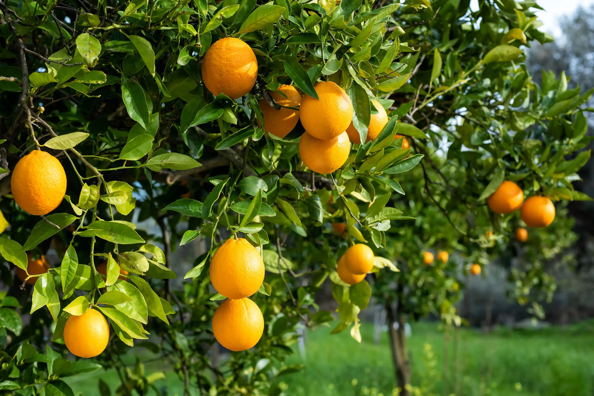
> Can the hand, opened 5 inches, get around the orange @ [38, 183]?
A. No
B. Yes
B. Yes
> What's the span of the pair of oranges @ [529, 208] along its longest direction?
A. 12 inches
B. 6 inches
B. 6 inches
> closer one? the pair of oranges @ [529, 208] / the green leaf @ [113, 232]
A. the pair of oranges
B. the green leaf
B. the green leaf
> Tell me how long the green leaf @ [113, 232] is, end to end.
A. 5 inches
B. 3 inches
B. 3 inches
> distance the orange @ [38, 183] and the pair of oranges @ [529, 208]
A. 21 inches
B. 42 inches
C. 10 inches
B. 42 inches
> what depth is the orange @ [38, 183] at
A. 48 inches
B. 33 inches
B. 33 inches
